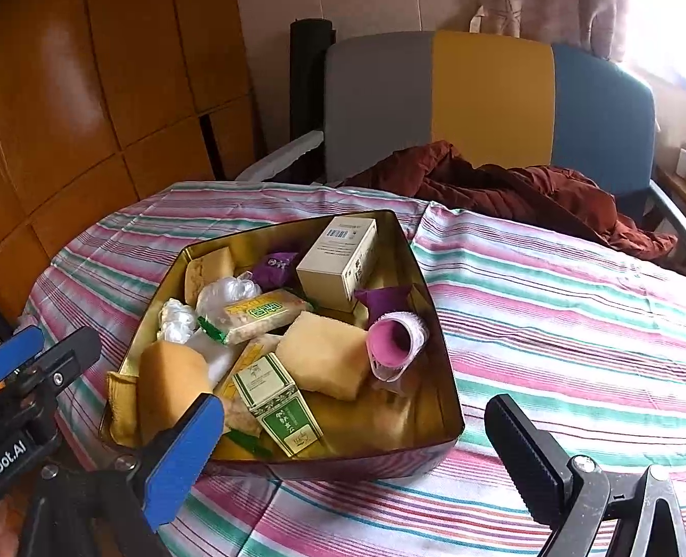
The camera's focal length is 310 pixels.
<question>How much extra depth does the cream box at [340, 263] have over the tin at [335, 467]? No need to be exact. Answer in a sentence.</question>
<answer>From the viewpoint, the cream box at [340, 263] is farther than the tin at [335, 467] by approximately 13 cm.</answer>
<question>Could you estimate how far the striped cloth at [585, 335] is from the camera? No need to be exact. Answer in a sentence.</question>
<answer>The camera is separated from the striped cloth at [585, 335] by 25 cm.</answer>
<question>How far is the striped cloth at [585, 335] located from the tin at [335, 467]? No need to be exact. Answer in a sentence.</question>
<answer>In the real scene, the striped cloth at [585, 335] and the tin at [335, 467] are separated by 28 cm, point to point.</answer>
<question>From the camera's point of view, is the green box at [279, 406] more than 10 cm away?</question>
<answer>Yes.</answer>
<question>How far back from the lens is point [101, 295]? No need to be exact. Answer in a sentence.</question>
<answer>In this image, the depth of point [101, 295] is roughly 42 cm.</answer>
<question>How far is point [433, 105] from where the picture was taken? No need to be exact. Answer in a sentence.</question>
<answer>Measured from the camera, point [433, 105] is 82 cm away.</answer>
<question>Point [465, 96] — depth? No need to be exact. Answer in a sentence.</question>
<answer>As far as I can tell, point [465, 96] is 76 cm from the camera.</answer>
